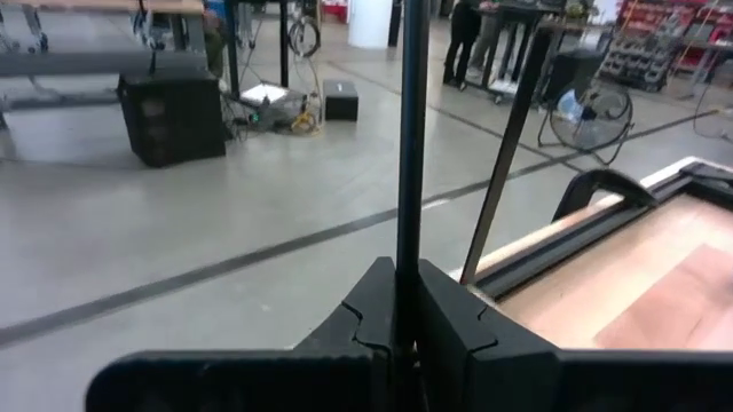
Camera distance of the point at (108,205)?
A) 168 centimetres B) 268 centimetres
A
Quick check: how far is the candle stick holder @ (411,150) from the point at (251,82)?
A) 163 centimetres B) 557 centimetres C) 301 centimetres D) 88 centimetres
C
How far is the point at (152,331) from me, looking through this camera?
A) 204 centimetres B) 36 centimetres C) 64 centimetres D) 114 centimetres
D
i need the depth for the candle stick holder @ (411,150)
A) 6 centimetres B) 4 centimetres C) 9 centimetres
C
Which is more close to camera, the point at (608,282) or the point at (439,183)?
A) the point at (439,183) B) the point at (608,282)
B
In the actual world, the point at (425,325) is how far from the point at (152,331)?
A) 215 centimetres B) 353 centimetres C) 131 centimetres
C
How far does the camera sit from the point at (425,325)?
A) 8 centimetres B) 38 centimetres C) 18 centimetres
A
